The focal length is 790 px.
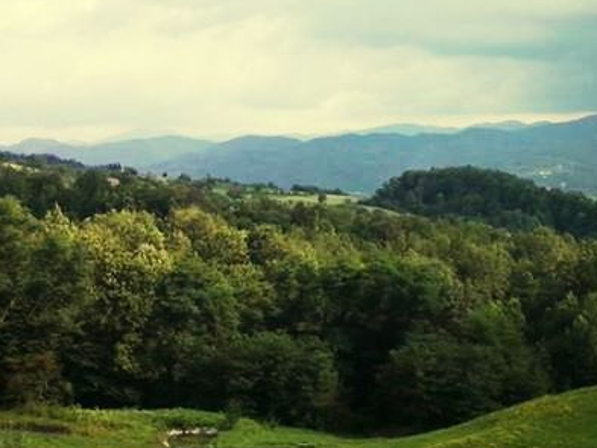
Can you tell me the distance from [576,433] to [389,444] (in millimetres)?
12706

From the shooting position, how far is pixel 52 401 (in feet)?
210

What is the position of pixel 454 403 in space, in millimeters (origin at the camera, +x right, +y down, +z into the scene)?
(12268, 13964, 61911)

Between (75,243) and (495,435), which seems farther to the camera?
(75,243)

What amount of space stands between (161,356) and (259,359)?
11815 millimetres

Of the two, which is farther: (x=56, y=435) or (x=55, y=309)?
(x=55, y=309)

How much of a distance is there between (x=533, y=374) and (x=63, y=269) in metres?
40.0

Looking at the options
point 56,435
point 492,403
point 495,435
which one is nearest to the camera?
point 495,435

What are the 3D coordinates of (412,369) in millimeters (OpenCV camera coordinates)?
(9323, 11826, 64545)

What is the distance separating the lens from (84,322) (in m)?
72.5

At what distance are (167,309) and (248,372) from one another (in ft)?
44.5

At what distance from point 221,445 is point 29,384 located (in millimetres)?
19962

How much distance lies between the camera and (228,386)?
65250 mm

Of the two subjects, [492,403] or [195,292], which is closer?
[492,403]

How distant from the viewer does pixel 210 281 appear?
77889 millimetres

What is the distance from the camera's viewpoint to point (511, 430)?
4053 centimetres

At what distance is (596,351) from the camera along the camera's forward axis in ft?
224

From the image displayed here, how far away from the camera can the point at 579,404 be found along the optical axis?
42.0 meters

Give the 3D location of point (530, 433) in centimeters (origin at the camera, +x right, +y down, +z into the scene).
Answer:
(1164, 1046, 3947)

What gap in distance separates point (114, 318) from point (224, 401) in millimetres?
14736

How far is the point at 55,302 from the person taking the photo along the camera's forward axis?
66139 mm

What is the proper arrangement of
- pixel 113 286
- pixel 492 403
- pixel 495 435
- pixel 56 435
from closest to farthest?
pixel 495 435, pixel 56 435, pixel 492 403, pixel 113 286

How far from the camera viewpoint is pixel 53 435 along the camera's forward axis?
48.1 metres
